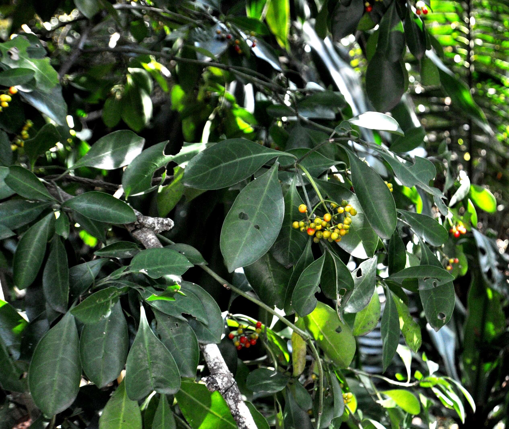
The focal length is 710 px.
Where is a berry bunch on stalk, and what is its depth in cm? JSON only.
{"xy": [327, 221], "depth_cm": 65.2}
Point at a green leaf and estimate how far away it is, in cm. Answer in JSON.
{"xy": [252, 221], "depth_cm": 63.0}
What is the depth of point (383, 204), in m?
0.641
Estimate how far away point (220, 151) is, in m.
0.662
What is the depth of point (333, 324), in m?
0.799
